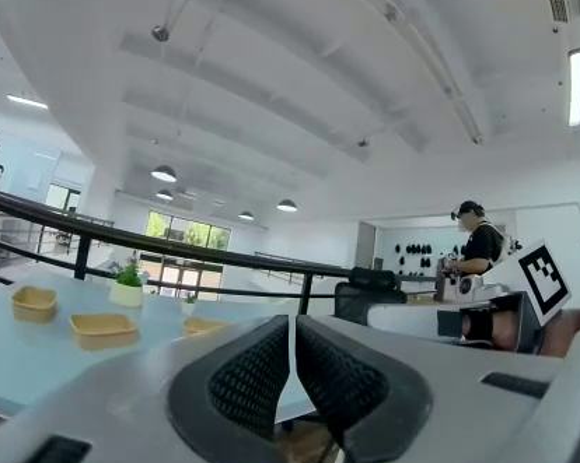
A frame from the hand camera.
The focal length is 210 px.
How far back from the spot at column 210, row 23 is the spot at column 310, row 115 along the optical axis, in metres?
~2.11 meters
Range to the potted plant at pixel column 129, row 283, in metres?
~0.67 meters
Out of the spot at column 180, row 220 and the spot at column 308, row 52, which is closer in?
the spot at column 308, row 52
